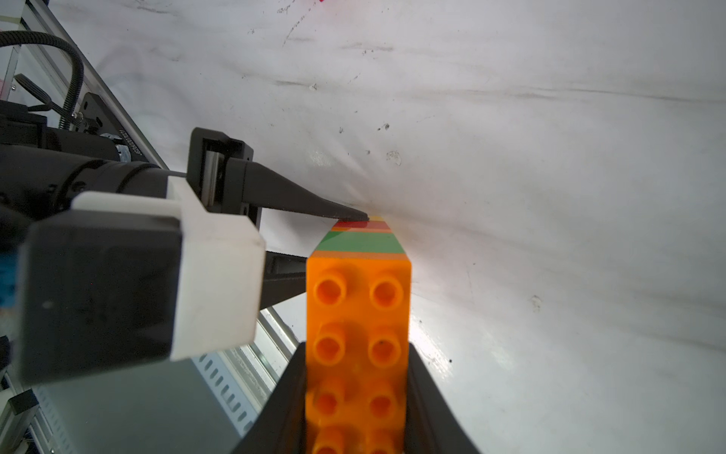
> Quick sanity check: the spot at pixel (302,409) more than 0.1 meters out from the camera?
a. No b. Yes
a
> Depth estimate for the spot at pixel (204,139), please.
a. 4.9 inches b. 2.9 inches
a
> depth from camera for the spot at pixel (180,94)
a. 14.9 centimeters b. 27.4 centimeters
b
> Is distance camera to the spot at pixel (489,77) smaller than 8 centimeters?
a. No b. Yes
a
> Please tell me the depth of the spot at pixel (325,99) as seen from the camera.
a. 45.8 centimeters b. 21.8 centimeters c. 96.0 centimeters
b
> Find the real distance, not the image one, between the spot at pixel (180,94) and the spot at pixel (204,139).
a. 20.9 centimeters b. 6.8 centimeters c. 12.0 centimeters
a
